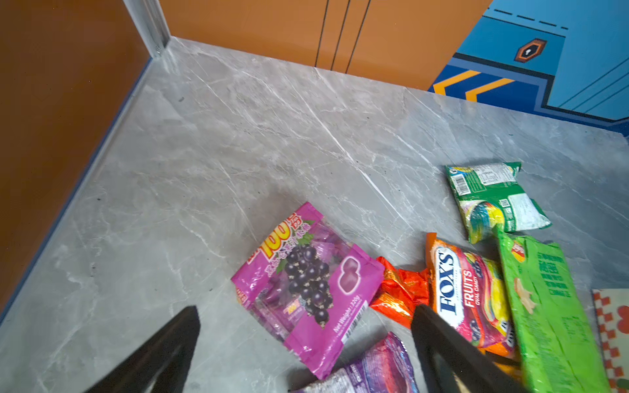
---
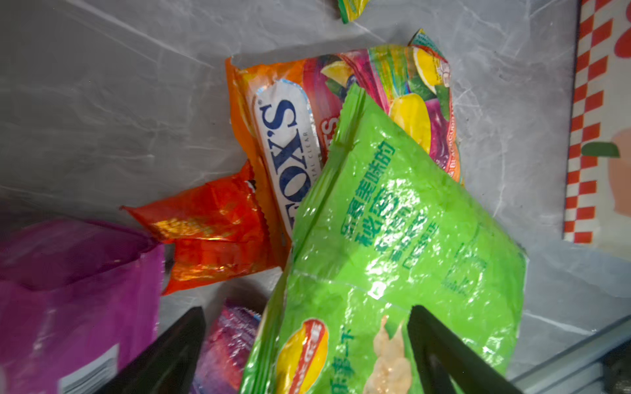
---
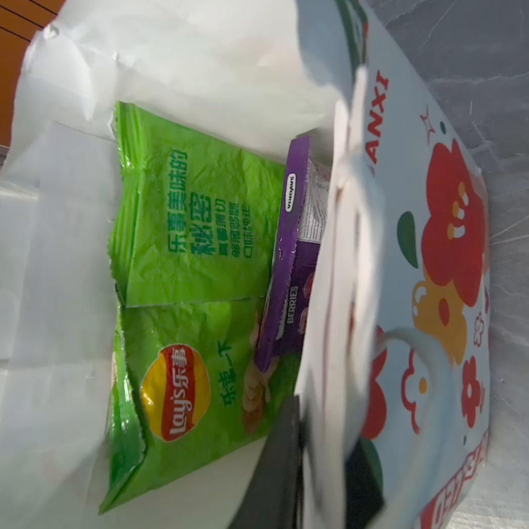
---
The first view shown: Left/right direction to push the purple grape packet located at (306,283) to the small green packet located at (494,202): right.
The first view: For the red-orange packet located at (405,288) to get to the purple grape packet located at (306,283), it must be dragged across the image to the left.
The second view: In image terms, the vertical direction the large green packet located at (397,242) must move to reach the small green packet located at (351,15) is up.
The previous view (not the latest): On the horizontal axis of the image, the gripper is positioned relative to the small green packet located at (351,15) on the left.
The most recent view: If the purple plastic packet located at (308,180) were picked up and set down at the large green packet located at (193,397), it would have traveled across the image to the left.
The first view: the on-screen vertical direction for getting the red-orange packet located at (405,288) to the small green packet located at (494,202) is up
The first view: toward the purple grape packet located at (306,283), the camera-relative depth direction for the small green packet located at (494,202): closer
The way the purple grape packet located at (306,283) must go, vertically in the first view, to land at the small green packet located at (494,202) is up.
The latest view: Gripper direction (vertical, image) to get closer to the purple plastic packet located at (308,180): up.
